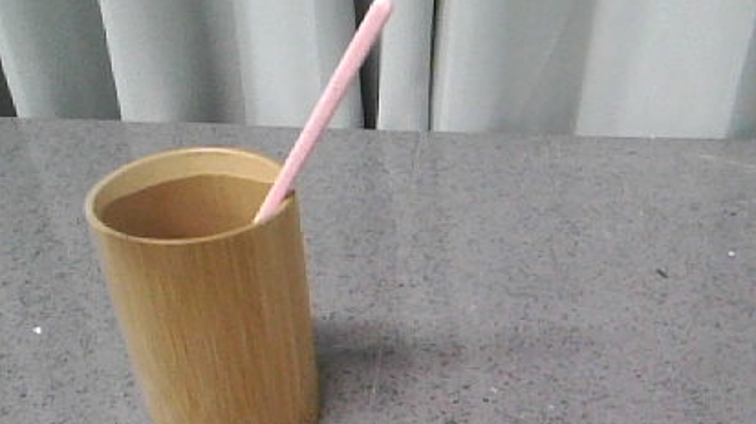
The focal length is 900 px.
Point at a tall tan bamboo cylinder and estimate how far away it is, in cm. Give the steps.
Location: (207, 286)
Edge pixels: (125, 334), (306, 281)
Span in the image = √((306 - 125)² + (334 - 281)²) = 189 px
Real span ≈ 7.7 cm
Distance from the camera = focal length × real span / span in the image = 900 × 7.7 / 189 = 36.7 cm
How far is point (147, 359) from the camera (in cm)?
38.2
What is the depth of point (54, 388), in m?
0.464
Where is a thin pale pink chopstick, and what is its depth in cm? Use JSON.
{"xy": [374, 21], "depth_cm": 32.5}
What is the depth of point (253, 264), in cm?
35.8
